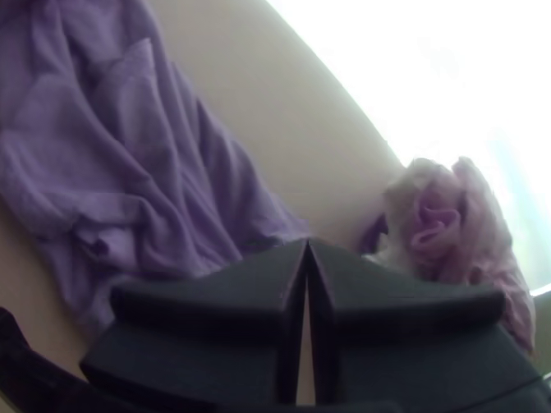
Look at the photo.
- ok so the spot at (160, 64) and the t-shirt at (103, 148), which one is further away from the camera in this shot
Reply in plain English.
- Ranking the spot at (160, 64) and the t-shirt at (103, 148) by depth, the farther comes out as the spot at (160, 64).
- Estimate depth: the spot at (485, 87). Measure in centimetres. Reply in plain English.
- In this image, the depth of the spot at (485, 87) is roughly 38.2 cm.
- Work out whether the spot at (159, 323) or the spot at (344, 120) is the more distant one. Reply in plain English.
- Of the spot at (159, 323) and the spot at (344, 120), the one farther from the camera is the spot at (344, 120).
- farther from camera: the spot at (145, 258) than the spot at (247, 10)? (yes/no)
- No.
